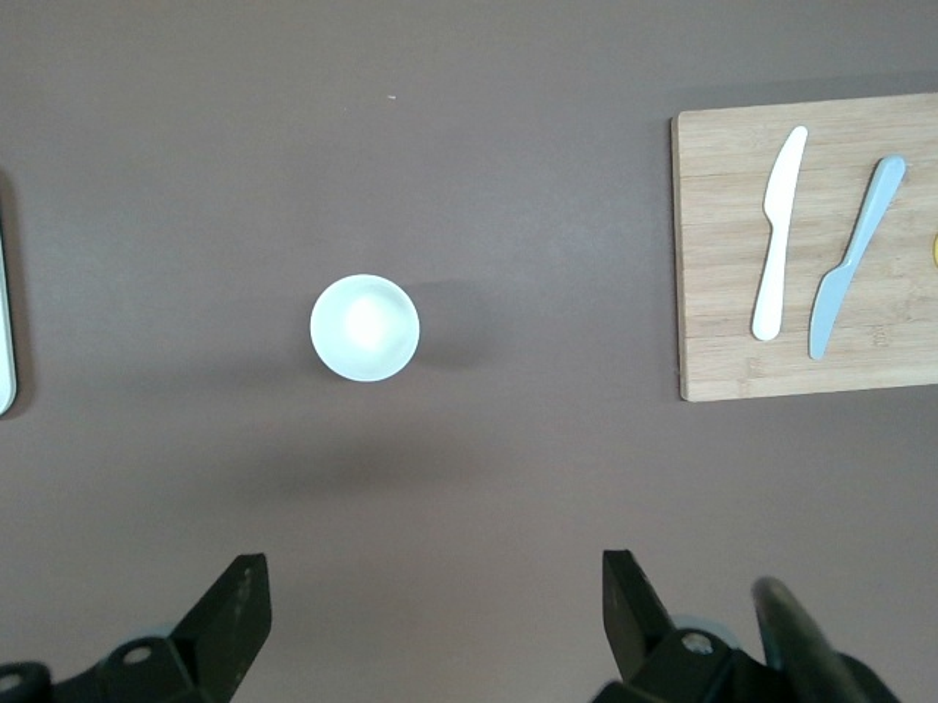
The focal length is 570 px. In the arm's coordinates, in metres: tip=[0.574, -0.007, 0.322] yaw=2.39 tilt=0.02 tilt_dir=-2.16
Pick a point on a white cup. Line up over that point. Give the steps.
White cup: pixel (362, 321)
Spot straight below the gripper: (457, 386)
Error right in the picture ≈ -0.071 m
Error up in the picture ≈ 0.058 m
Picture right, in the arm's axes = (cos(yaw), sin(yaw)) = (cos(2.39), sin(2.39)) = (-0.731, 0.683)
Picture up, in the arm's axes = (-sin(yaw), cos(yaw)) = (-0.683, -0.731)
Move = error right × picture right + error up × picture up = -0.071 × (-0.731, 0.683) + 0.058 × (-0.683, -0.731) = (0.012, -0.091) m
New position = tip + move = (0.574, -0.007) + (0.012, -0.091) = (0.586, -0.098) m
Length of the move = √(0.012² + (-0.091)²) = 0.092 m
Lined up to begin with (within 0.02 m)? 0.092 ≥ 0.02, so no
